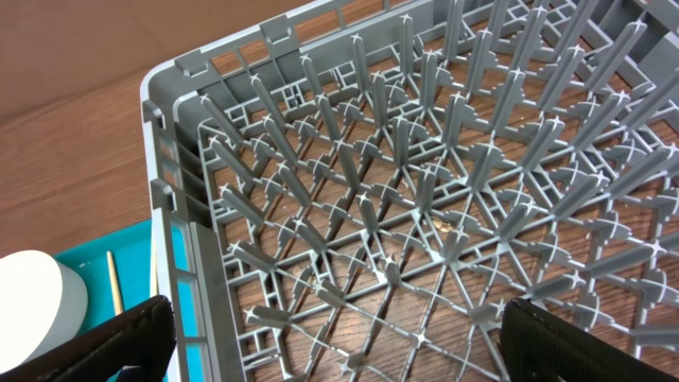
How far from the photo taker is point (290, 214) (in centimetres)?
36.4

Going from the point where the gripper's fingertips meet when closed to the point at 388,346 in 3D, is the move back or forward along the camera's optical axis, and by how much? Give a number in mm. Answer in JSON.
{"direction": "forward", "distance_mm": 202}

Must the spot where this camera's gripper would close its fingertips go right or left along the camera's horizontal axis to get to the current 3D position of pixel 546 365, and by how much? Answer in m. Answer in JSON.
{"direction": "right", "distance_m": 0.047}

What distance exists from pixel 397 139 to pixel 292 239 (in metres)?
0.143

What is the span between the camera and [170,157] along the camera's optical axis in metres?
0.335

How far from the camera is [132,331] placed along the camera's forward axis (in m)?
0.076

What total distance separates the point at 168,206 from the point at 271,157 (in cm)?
13.3

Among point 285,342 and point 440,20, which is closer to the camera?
point 285,342

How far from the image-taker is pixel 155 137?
0.322 metres

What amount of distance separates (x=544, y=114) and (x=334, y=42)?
0.779 ft

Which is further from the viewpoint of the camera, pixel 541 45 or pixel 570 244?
pixel 541 45

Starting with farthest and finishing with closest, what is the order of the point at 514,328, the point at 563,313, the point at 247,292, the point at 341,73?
1. the point at 341,73
2. the point at 247,292
3. the point at 563,313
4. the point at 514,328

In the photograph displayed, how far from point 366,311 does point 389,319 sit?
0.071ft

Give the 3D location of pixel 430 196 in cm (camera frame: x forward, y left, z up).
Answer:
(29.7, -8.1, -0.6)

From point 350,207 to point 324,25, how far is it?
28.3cm

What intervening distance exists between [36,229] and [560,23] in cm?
67.8

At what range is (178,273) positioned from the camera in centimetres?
27.2

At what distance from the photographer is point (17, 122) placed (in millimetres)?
527

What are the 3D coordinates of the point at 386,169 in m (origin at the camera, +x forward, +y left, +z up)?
(0.366, -0.053, 0.021)

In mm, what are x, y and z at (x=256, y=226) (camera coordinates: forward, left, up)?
(356, 83, -38)

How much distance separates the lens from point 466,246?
1.037 ft

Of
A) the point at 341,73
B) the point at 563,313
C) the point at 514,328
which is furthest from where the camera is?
the point at 341,73

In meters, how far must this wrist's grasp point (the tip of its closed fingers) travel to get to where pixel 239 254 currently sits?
0.192

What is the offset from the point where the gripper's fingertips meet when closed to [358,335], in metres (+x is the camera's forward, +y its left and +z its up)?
(0.209, -0.019, -0.095)

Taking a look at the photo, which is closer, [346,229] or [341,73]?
[346,229]

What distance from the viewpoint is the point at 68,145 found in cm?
48.4

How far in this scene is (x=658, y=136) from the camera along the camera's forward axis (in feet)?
1.060
